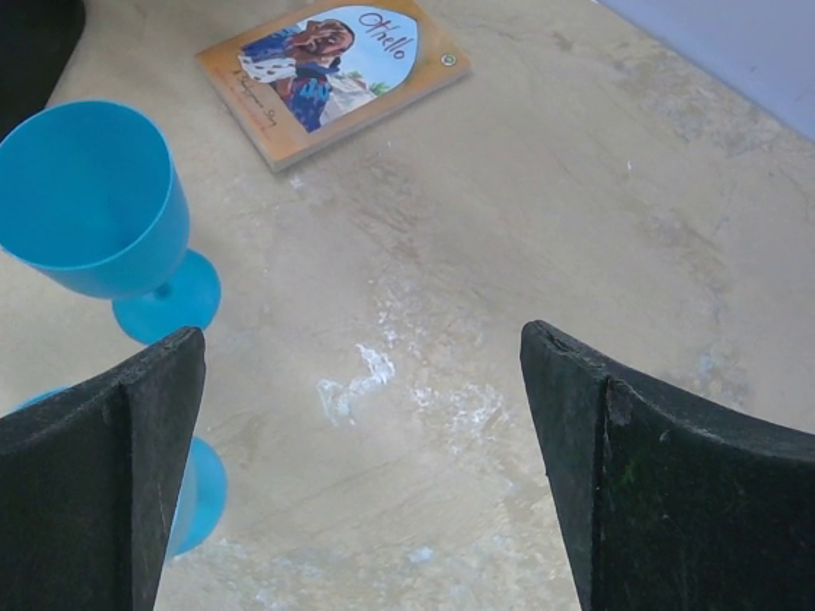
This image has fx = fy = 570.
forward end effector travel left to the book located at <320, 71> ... 34.5cm
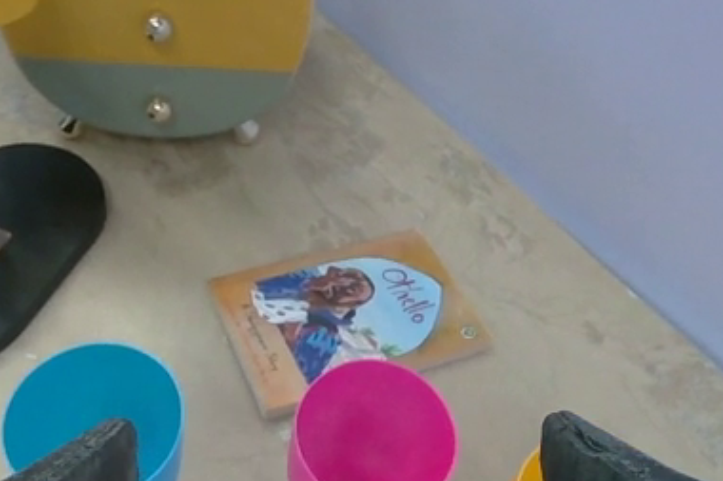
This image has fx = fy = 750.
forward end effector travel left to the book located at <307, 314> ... 31.1cm
